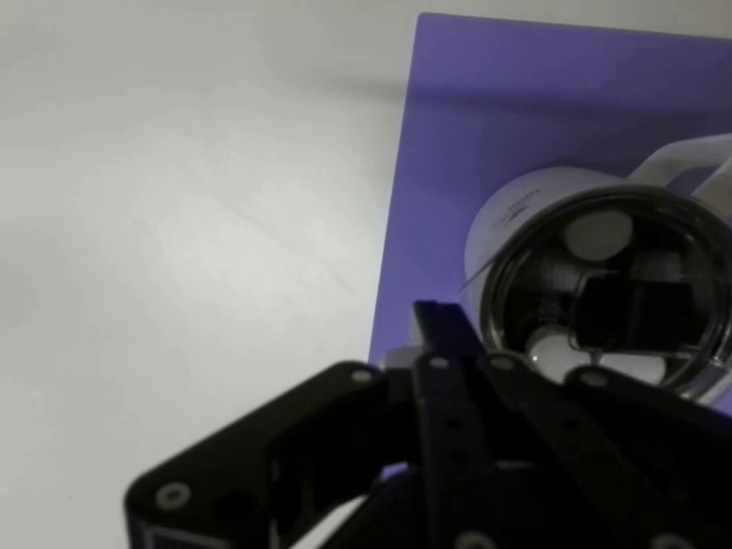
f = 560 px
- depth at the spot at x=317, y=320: 31 cm
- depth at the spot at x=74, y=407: 34 cm
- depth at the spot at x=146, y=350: 33 cm
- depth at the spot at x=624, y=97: 26 cm
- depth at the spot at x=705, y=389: 19 cm
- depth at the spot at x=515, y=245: 19 cm
